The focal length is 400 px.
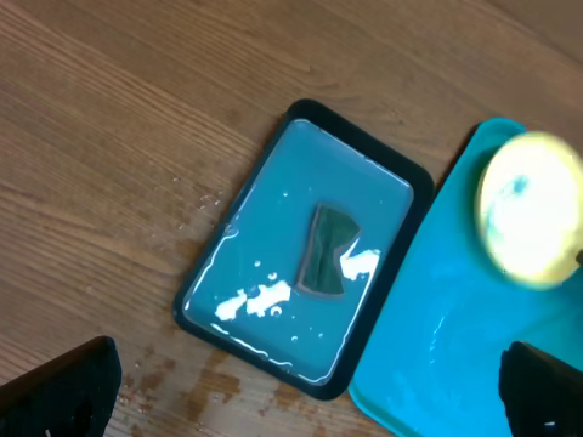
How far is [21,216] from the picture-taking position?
38.6 cm

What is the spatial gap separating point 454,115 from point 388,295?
256 mm

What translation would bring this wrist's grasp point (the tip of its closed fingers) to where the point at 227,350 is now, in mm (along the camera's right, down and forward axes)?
(-67, 98, 302)

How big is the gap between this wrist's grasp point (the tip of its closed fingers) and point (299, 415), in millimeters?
347

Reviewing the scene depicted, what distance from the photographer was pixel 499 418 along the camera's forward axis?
438 mm

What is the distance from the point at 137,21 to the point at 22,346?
353 mm

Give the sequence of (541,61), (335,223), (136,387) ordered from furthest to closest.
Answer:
(541,61), (335,223), (136,387)

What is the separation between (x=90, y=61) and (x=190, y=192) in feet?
0.577

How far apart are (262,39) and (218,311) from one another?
0.319 metres

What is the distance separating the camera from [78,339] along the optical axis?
37.5 cm

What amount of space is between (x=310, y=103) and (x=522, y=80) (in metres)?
0.326

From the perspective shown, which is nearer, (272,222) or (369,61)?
(272,222)

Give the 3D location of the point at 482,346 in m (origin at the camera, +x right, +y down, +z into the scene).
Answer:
(0.225, 0.151, 0.451)

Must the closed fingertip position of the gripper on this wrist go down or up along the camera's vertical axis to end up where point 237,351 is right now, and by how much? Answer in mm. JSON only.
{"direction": "down", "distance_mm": 99}

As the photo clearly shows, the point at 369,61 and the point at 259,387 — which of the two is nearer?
the point at 259,387

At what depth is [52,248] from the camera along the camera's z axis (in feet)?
1.265

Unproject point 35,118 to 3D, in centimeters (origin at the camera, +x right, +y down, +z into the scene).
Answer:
(-25.6, -10.0, 40.6)

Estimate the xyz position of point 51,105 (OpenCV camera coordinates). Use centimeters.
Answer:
(-24.3, -11.5, 41.1)

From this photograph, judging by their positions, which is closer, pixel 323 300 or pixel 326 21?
pixel 323 300

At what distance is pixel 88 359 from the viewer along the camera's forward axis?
0.085 metres

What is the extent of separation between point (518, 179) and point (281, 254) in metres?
0.325

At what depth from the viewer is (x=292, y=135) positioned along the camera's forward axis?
1.480 ft

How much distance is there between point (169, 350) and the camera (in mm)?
388

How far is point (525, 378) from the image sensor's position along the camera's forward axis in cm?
8.3

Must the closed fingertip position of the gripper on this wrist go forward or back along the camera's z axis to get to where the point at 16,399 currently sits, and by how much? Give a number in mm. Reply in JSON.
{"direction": "back", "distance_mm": 29}

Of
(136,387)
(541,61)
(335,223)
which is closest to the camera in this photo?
(136,387)

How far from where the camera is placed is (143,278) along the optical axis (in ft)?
1.301
